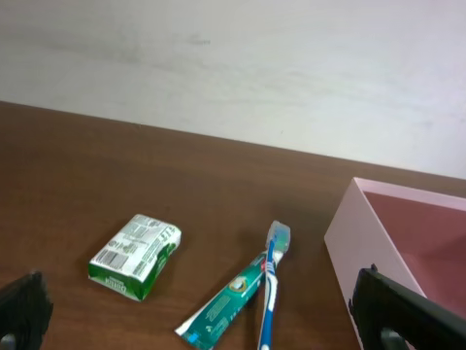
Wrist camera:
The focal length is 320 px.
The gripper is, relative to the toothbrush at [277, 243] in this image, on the left.
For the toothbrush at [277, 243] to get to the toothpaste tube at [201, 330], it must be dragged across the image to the left.
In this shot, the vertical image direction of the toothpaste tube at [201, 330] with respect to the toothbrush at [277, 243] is down.
